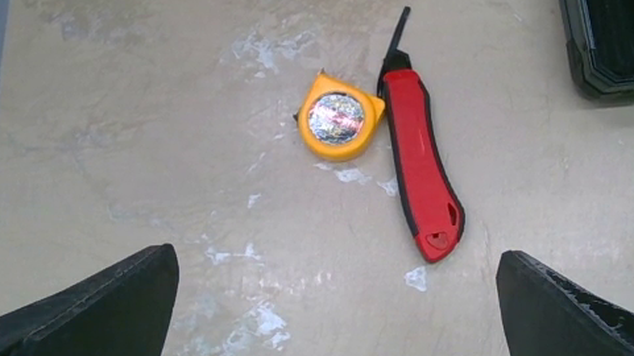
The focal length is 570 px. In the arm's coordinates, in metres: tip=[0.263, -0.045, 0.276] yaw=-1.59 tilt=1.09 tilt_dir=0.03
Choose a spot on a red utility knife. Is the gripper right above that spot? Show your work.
Red utility knife: at (432, 207)
Going straight down, the gripper lands at: (383, 290)
Gap right in the image: about 0.036 m
Gap up in the image: about 0.056 m
Image right, in the arm's axes = (cos(yaw), sin(yaw)) = (cos(-1.59), sin(-1.59)) = (-0.019, -1.000)
Image up, in the arm's axes = (-sin(yaw), cos(yaw)) = (1.000, -0.019)
Move = gap right * image right + gap up * image up = 0.036 * (-0.019, -1.000) + 0.056 * (1.000, -0.019) = (0.055, -0.037) m
Target = tip + move = (0.263, -0.045) + (0.055, -0.037) = (0.318, -0.082) m
Distance to move = sqrt(0.055^2 + (-0.037)^2) = 0.066 m
Lined up (within 0.02 m)? 0.066 >= 0.02, so no
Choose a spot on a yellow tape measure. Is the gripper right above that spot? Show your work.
Yellow tape measure: at (343, 110)
Going straight down, the gripper lands at: (383, 290)
Gap right in the image: about -0.027 m
Gap up in the image: about 0.127 m
Image right, in the arm's axes = (cos(yaw), sin(yaw)) = (cos(-1.59), sin(-1.59)) = (-0.019, -1.000)
Image up, in the arm's axes = (-sin(yaw), cos(yaw)) = (1.000, -0.019)
Move = gap right * image right + gap up * image up = -0.027 * (-0.019, -1.000) + 0.127 * (1.000, -0.019) = (0.128, 0.025) m
Target = tip + move = (0.263, -0.045) + (0.128, 0.025) = (0.391, -0.020) m
Distance to move = sqrt(0.128^2 + 0.025^2) = 0.130 m
Lined up (within 0.02 m)? 0.130 >= 0.02, so no
